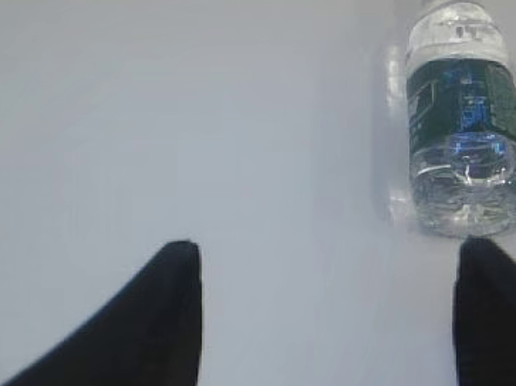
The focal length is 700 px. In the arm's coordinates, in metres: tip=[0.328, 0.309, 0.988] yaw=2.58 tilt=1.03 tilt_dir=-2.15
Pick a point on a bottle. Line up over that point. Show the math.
Bottle: at (471, 179)
Spot straight below the gripper: below the image
Error right in the image ~ 0.078 m
Error up in the image ~ 0.129 m
Image right, in the arm's axes = (cos(yaw), sin(yaw)) = (cos(2.58), sin(2.58)) = (-0.846, 0.533)
Image up, in the arm's axes = (-sin(yaw), cos(yaw)) = (-0.533, -0.846)
Move = error right * image right + error up * image up = 0.078 * (-0.846, 0.533) + 0.129 * (-0.533, -0.846) = (-0.135, -0.068) m
New position = tip + move = (0.328, 0.309) + (-0.135, -0.068) = (0.193, 0.241) m
Distance to move = sqrt((-0.135)**2 + (-0.068)**2) = 0.151 m
Lined up to begin with (within 0.02 m)? 0.151 >= 0.02, so no
